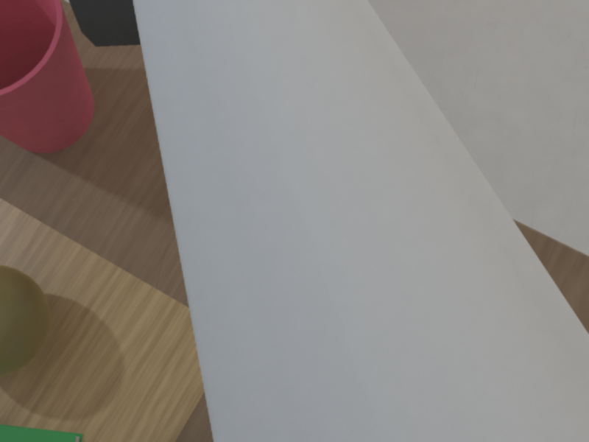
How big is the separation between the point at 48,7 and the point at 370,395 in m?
0.387

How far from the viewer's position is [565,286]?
1.526 feet

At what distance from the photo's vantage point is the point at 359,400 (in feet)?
0.370

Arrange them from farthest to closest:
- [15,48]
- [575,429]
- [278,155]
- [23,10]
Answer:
[15,48]
[23,10]
[278,155]
[575,429]

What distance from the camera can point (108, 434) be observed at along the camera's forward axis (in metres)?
0.442

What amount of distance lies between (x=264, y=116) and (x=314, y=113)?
1.1 centimetres

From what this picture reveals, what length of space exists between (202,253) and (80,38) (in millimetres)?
402

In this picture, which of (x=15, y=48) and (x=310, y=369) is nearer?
(x=310, y=369)

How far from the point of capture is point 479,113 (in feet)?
4.550

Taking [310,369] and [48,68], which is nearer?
[310,369]

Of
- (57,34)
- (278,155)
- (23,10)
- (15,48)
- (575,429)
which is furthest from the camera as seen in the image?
(15,48)

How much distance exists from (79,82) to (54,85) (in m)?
0.037

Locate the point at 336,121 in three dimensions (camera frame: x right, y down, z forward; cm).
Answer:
(0.9, -2.2, 15.8)

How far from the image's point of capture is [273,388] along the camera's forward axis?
0.124 m

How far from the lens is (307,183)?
0.481ft

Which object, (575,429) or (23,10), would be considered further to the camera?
(23,10)

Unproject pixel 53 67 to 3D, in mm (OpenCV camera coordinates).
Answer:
(-132, -84, 396)

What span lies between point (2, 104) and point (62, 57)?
0.137 feet

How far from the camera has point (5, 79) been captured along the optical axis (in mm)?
491

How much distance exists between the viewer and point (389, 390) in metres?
0.112

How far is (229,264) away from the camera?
147 mm

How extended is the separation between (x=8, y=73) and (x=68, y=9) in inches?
2.69

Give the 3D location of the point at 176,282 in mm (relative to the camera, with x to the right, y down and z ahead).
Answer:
(-77, 40, 467)
